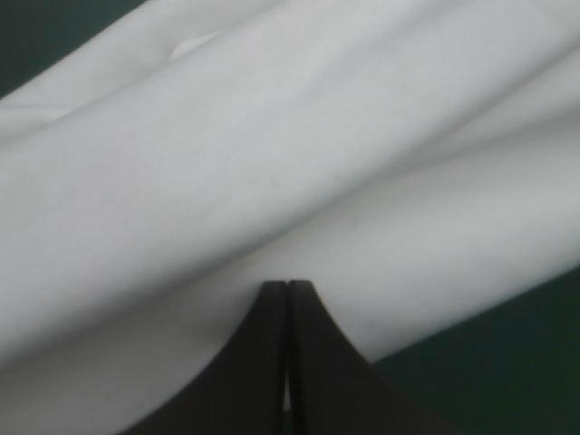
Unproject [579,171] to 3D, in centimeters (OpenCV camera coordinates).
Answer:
(8.4, -0.7, 13.1)

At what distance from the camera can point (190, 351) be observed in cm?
12.1

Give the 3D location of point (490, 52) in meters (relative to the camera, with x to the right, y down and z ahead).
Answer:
(0.048, -0.034, 0.107)

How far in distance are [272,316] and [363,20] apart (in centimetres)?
7.2

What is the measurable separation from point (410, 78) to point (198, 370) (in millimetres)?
93

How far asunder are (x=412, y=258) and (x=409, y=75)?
0.051m

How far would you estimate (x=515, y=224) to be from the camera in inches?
5.10

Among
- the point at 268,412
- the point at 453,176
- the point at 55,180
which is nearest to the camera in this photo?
the point at 268,412

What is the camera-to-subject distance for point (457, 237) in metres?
0.128

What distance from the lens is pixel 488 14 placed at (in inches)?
4.17

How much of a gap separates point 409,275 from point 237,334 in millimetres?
58

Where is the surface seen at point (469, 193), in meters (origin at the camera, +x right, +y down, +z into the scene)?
(0.052, 0.000, 0.129)

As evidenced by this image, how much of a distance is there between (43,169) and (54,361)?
0.051 m

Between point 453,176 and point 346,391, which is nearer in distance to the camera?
point 346,391

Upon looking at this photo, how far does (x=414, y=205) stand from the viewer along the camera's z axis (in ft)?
0.417

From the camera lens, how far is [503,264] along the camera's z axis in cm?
13.0

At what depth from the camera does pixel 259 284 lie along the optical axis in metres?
0.122

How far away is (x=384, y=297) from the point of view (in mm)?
126

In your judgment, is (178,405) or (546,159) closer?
(178,405)

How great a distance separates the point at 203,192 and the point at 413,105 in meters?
0.053

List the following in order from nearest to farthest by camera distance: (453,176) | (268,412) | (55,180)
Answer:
(268,412) → (55,180) → (453,176)

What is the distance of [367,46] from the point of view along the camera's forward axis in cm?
10.7

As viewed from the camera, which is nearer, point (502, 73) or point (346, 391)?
point (346, 391)
